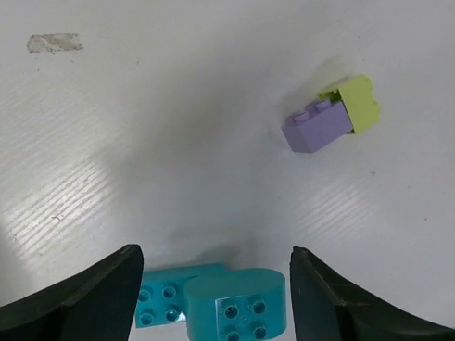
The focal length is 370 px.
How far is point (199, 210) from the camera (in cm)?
24.9
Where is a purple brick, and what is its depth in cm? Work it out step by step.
Position in the image: (311, 128)
Endpoints: (288, 141), (344, 109)
Size in pixels = √((344 - 288)² + (141 - 109)²) = 64 px
Real size ≈ 4.0 cm
Depth = focal length × real size / size in pixels = 370 × 4.0 / 64 = 23.1 cm
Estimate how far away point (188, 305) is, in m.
0.21
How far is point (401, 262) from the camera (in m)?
0.29
